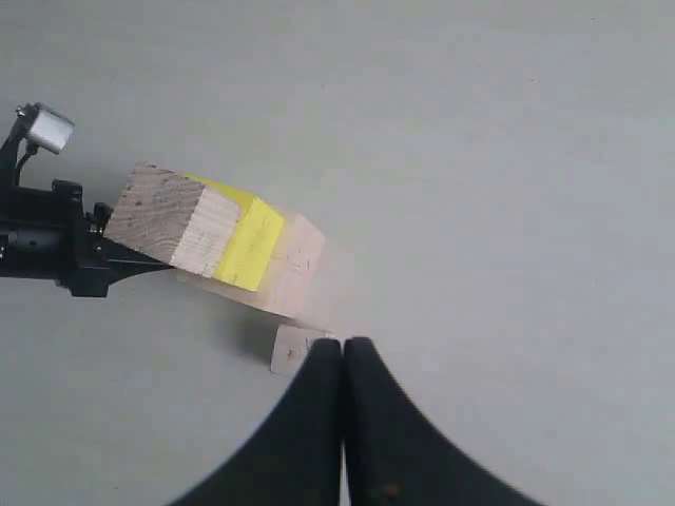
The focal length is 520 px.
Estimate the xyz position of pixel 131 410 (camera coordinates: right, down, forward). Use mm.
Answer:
(-185, 161, 475)

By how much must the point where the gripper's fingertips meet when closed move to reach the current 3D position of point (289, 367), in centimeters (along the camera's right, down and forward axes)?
(-3.8, 7.2, 28.7)

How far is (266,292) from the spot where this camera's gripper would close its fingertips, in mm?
268

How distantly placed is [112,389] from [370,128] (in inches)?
13.38

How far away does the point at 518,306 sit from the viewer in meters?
0.408

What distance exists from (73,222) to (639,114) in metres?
0.433

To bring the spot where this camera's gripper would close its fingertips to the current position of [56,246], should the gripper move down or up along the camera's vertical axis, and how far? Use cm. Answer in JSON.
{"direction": "up", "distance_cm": 2.5}

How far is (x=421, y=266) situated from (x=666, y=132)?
0.711ft

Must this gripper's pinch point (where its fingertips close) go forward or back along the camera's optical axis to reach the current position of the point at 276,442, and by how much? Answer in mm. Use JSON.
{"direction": "back", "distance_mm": 44}

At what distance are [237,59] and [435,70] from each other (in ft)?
0.667

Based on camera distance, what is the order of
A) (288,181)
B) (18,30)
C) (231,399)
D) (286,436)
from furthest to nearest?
(18,30) > (288,181) > (231,399) > (286,436)

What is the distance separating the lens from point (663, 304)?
38.3cm

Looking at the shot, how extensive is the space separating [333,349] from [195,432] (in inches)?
15.52

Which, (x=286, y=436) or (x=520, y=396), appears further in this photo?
(x=520, y=396)

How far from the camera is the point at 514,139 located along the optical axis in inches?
17.39

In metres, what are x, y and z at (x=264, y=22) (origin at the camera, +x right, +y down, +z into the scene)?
(-0.074, -0.217, 0.541)

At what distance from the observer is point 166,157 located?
532 mm

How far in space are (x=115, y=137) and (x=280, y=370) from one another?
318mm

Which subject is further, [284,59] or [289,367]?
[284,59]

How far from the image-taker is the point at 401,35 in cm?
49.5

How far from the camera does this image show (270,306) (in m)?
0.393

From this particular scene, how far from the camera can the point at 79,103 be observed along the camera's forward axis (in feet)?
1.904

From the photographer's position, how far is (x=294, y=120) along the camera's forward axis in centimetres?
50.3

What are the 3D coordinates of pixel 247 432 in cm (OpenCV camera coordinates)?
(-7.5, 16.9, 44.2)

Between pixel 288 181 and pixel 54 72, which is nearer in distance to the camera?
pixel 288 181

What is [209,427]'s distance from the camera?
0.452 m

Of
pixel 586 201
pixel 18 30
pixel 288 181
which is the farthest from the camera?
pixel 18 30
